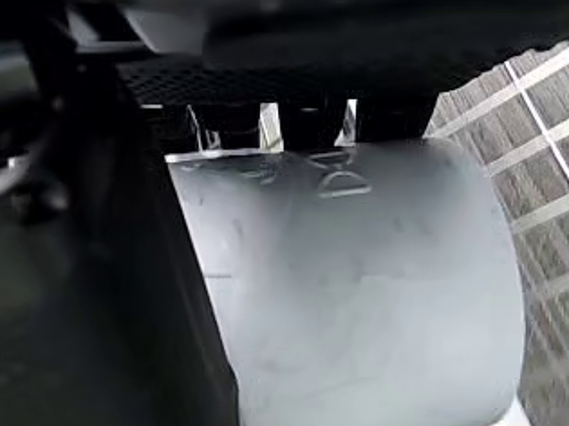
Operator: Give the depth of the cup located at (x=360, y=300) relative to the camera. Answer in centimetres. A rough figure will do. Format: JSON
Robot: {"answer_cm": 9}
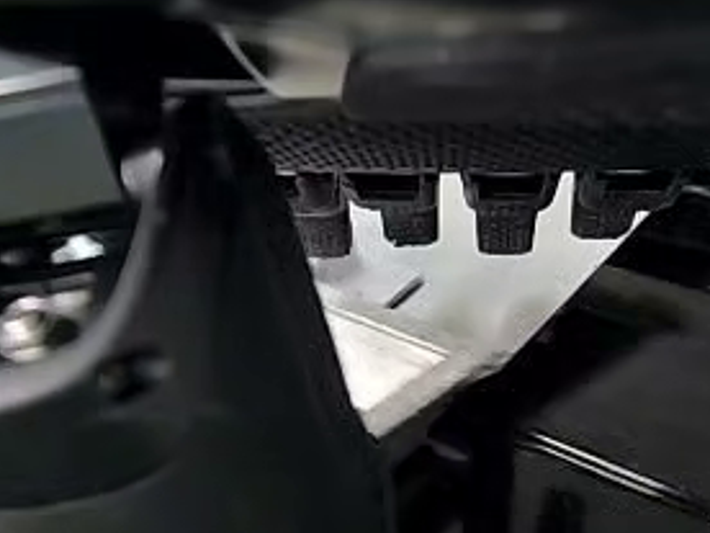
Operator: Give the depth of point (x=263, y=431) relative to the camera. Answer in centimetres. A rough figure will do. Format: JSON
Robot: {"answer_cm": 7}
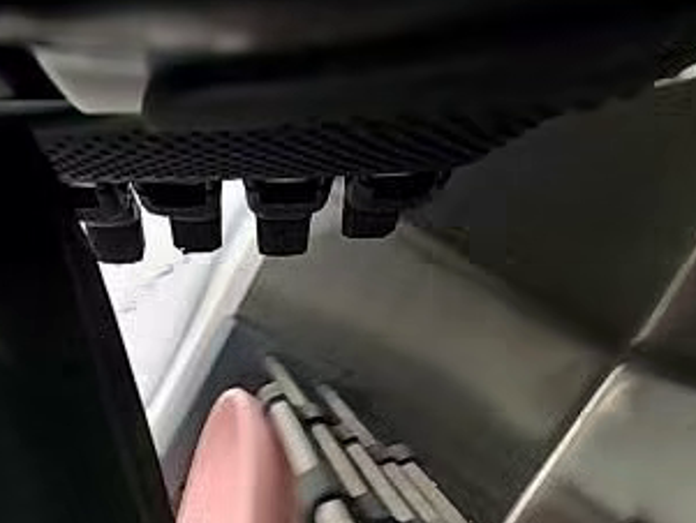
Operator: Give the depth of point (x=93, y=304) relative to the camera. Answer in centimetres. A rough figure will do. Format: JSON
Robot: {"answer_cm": 6}
